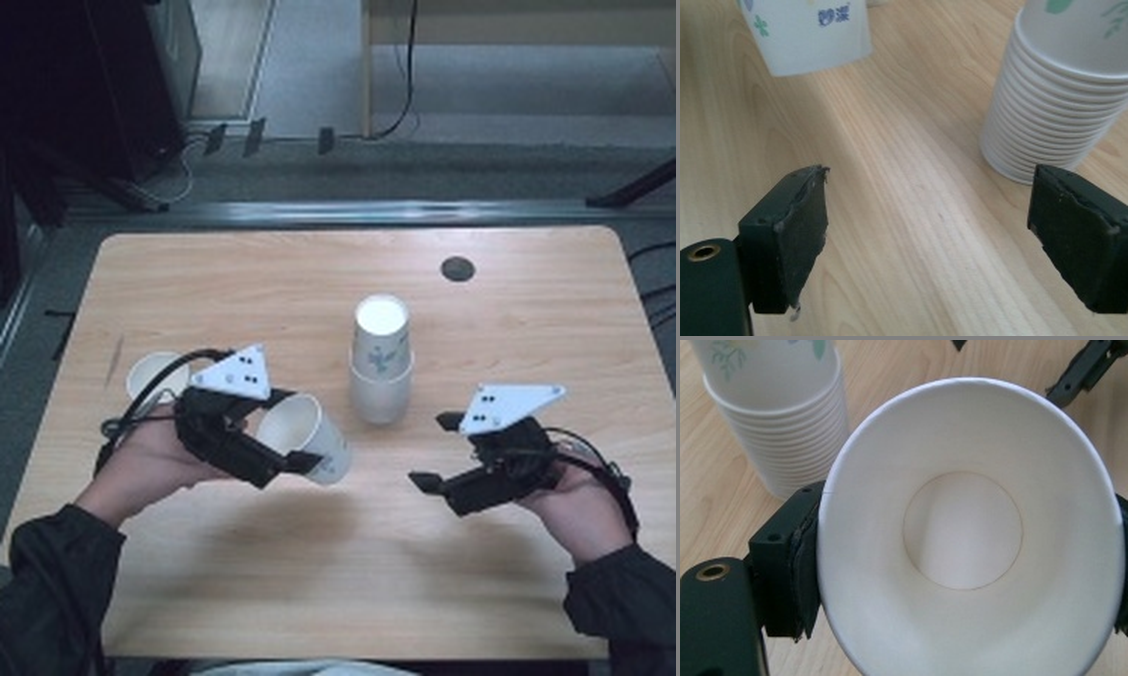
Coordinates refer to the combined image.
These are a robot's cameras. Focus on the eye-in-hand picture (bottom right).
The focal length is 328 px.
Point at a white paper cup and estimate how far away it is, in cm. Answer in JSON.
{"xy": [970, 534], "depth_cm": 10.8}
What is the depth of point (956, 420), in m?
0.09
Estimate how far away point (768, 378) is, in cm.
14.9
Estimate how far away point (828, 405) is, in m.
0.18
